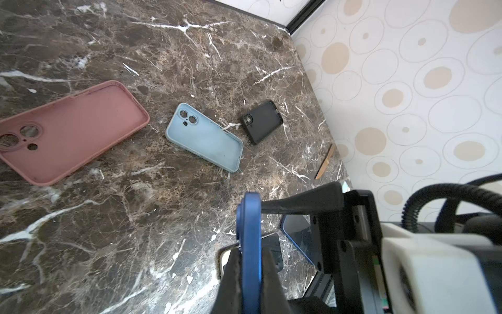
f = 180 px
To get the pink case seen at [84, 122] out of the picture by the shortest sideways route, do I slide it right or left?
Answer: left
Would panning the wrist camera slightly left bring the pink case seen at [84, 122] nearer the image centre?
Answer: yes
